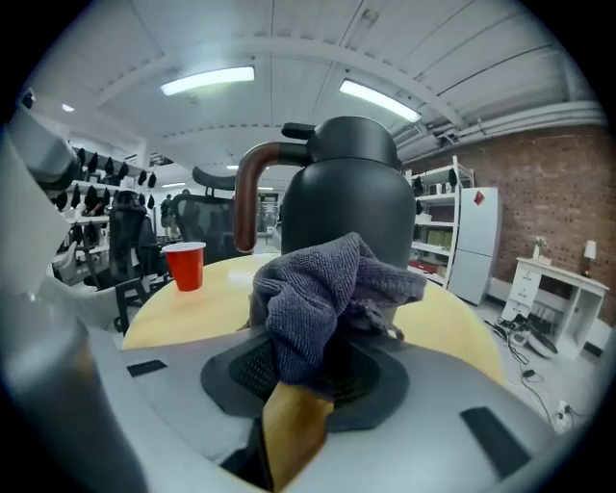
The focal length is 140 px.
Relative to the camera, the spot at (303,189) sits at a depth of 0.10 m.
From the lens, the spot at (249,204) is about 0.13 m away.
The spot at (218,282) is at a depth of 0.26 m.
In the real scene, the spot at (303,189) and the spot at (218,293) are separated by 0.23 m, point to point.
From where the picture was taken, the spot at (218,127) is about 2.24 m away.
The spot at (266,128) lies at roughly 2.53 m from the camera.
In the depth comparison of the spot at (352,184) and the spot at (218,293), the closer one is the spot at (352,184).
